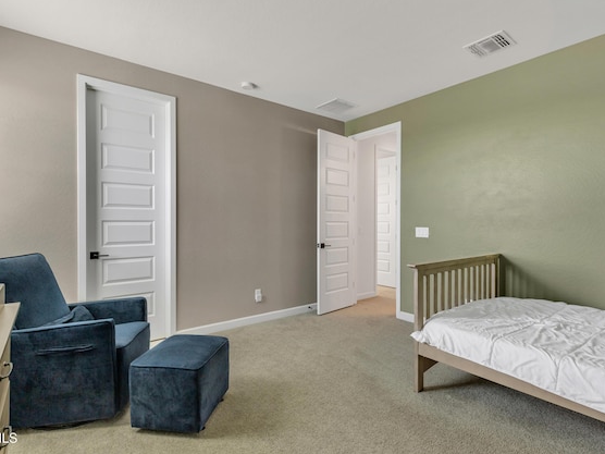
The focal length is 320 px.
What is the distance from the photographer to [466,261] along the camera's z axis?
2.82m

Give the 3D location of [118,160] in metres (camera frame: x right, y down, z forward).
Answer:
(-1.72, -0.62, 2.89)

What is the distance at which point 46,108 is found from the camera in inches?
98.6

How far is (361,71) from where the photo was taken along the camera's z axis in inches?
124

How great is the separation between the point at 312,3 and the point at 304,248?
9.06 ft

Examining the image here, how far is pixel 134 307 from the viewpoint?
7.86 ft

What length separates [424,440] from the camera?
5.79ft

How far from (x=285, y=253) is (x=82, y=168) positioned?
234cm

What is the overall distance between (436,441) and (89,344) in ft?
6.56

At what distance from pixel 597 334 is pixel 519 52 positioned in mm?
2332

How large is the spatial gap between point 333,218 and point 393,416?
258cm

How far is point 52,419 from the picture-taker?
1.74 m

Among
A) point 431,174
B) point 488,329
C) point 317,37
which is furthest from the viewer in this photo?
point 431,174

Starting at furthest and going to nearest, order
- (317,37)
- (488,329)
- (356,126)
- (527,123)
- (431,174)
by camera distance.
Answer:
(356,126) → (431,174) → (527,123) → (317,37) → (488,329)

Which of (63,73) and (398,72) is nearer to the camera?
(63,73)

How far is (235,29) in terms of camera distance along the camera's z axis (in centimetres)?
243

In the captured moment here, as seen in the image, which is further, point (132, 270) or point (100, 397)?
point (132, 270)

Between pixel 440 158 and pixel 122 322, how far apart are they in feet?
11.6

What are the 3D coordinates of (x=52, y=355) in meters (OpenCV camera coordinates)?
(-1.40, 0.72, 1.73)

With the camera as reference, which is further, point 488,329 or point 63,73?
point 63,73

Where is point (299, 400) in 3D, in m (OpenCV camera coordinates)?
(-0.02, 1.15, 2.13)

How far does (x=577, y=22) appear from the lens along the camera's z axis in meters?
2.45

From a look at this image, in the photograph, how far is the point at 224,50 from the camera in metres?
2.73
